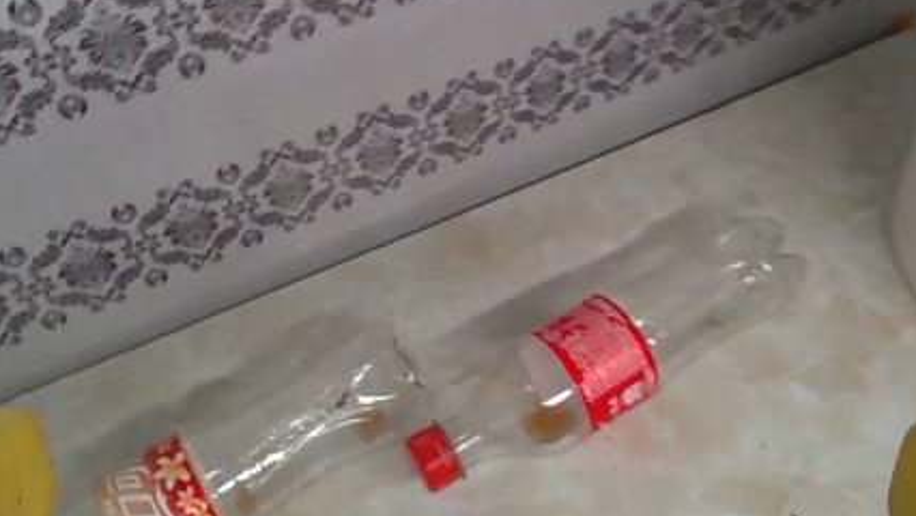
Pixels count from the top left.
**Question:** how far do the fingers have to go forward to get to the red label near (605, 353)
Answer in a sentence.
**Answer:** The red label near (605, 353) lies ahead of the gripper tips, along the gripper axis, by 27.0 cm.

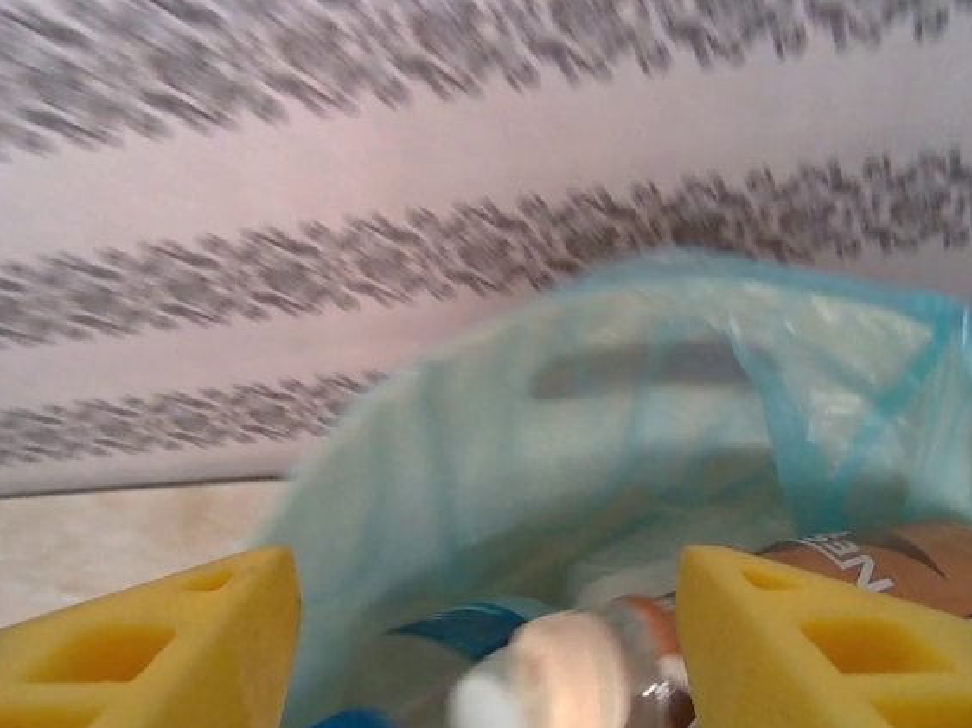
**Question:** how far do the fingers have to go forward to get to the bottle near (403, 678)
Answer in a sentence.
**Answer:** The bottle near (403, 678) lies ahead of the gripper tips, along the gripper axis, by 8.3 cm.

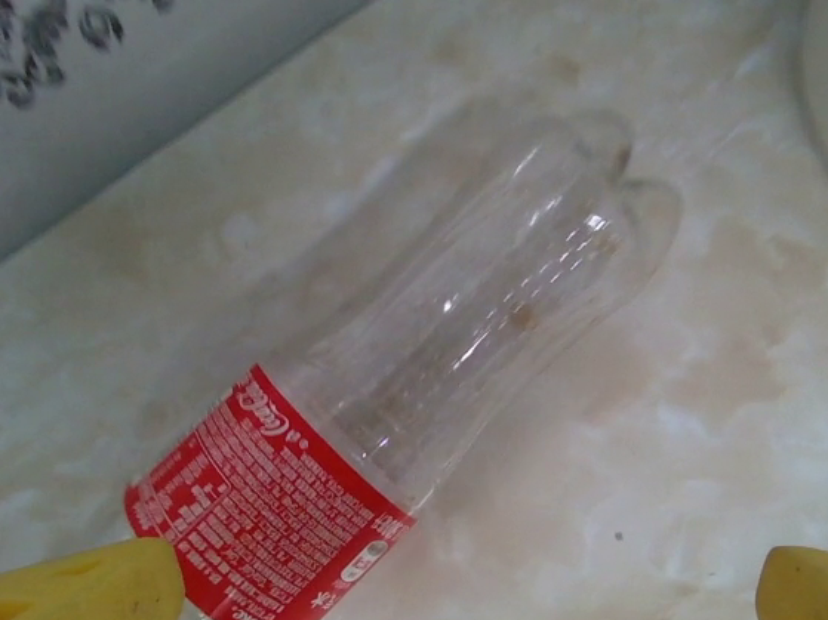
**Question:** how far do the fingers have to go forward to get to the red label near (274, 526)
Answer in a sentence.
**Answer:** The red label near (274, 526) lies ahead of the gripper tips, along the gripper axis, by 3.2 cm.

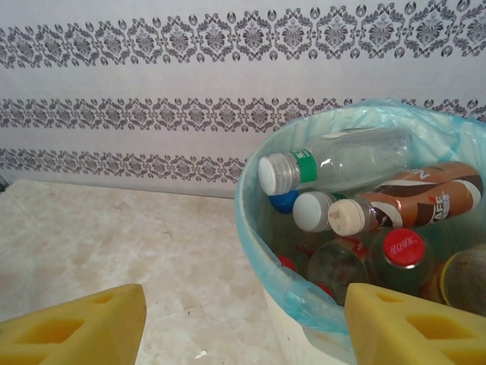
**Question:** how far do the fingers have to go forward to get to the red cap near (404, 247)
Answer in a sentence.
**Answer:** The red cap near (404, 247) lies ahead of the gripper tips, along the gripper axis, by 13.5 cm.

